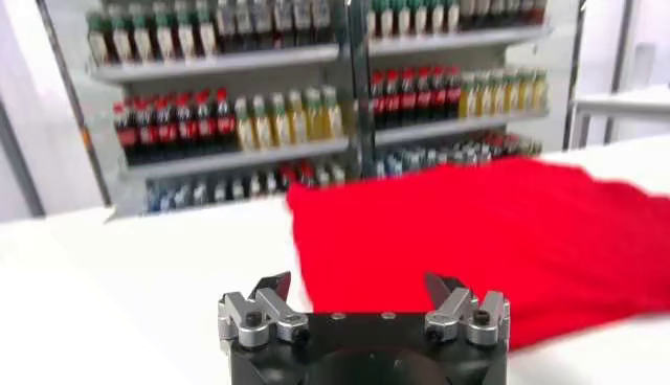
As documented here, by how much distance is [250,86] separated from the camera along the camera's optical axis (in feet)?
3.81

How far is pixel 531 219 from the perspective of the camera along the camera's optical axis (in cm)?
37.2

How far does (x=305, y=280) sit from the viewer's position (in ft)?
1.03

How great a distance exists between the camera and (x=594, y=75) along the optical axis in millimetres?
1559

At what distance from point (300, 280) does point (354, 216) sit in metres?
0.12

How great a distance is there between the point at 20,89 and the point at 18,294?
161.0 cm

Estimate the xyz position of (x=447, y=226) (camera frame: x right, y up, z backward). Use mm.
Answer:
(122, -31, -374)

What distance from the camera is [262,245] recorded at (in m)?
0.37

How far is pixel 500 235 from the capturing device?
350mm

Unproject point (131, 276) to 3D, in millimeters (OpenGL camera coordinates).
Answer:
(-204, -79, -343)

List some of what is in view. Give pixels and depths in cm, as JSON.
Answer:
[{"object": "shirt", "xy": [482, 241], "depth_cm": 34.7}]

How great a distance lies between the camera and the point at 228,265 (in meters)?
0.34

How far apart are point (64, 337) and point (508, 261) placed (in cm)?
38.5

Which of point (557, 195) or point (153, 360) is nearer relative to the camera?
point (153, 360)

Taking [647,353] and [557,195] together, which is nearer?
[647,353]

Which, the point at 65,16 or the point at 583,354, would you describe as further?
the point at 65,16

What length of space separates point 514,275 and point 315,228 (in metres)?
0.20

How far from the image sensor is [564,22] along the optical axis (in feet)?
4.85
